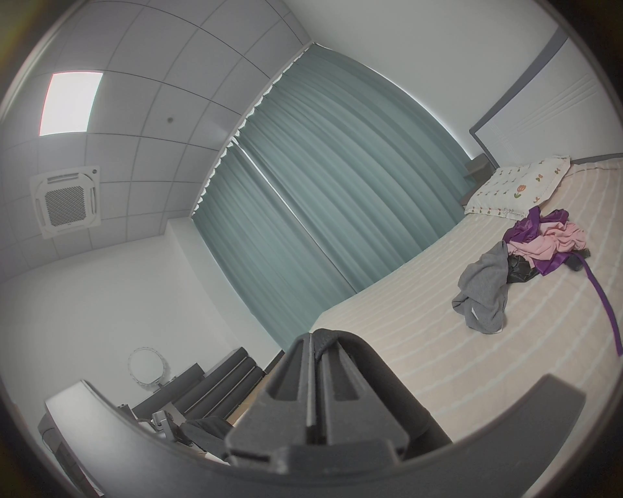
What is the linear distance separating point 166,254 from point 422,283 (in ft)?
11.160

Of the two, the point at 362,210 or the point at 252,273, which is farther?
the point at 252,273

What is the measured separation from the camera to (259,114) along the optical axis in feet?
5.713

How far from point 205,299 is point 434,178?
3.181 m

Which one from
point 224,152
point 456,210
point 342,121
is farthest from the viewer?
point 224,152

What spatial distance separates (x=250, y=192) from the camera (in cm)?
203.4

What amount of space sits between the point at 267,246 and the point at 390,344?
1817 millimetres

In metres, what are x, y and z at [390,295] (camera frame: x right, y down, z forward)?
(0.471, 0.271, 0.918)

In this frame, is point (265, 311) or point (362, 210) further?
point (265, 311)

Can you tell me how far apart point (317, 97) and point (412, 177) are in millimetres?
1313

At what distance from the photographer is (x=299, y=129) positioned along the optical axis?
1.598m

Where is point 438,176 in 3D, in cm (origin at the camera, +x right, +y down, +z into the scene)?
(114.5, -65.3, 120.8)

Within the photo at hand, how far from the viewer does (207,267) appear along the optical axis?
244.3 cm

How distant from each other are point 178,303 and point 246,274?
1.176 metres

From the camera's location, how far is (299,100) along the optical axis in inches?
59.47

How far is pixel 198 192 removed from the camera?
94.62 inches

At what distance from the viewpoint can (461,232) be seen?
32.23 inches

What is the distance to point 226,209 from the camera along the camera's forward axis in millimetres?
2283

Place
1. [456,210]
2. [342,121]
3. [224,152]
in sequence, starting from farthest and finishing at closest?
1. [224,152]
2. [342,121]
3. [456,210]

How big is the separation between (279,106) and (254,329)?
10.139 ft

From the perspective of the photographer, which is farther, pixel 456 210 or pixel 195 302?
pixel 195 302

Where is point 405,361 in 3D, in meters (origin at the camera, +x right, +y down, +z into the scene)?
(0.295, 0.349, 0.424)

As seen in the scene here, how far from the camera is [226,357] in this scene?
77.55 inches
